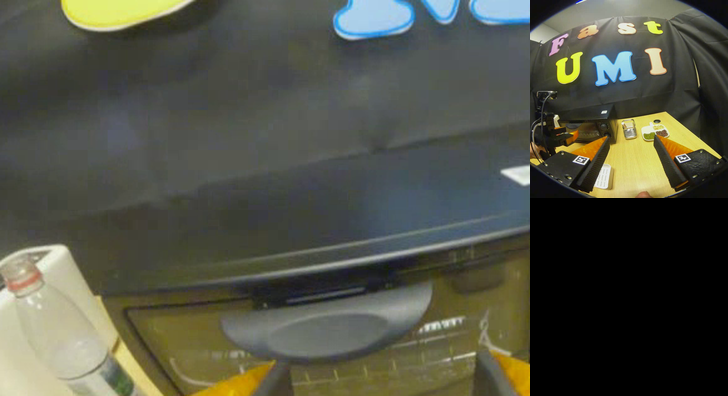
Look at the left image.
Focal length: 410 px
Prompt: The electric oven at (368, 280) or pixel (289, 123), which one's closer?
Response: electric oven at (368, 280)

Prompt: Check whether pixel (423, 215) lies at a greater depth than pixel (90, 229). Return a boolean.
Response: False

Prompt: What's the depth to pixel (195, 374)? (in centimeters) Digits only.
Response: 25.4

Prompt: Which of pixel (153, 284) and pixel (158, 81) is at the greater distance from the camera?
Response: pixel (158, 81)

Prompt: Where along the depth axis is pixel (41, 171), counting from the camera? (in centimeters) Digits only.
Response: 64.9

Prompt: Let me check the distance from the electric oven at (368, 280) to pixel (90, 229). (in centimeters) Digits only.
Response: 60.4

